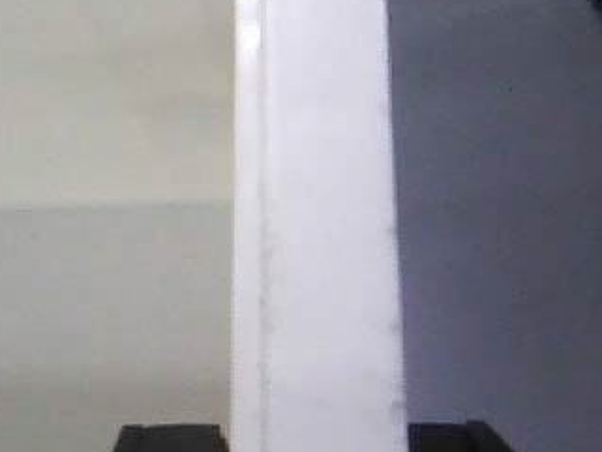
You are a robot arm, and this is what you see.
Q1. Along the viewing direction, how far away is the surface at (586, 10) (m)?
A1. 1.383m

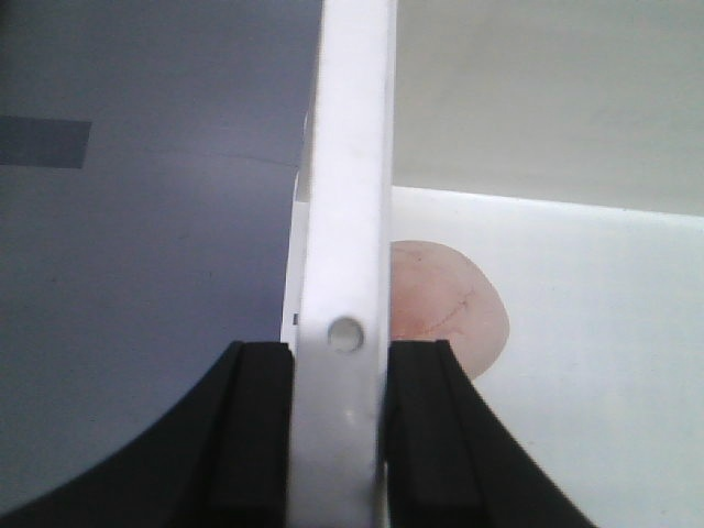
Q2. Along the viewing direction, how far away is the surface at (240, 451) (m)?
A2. 0.081m

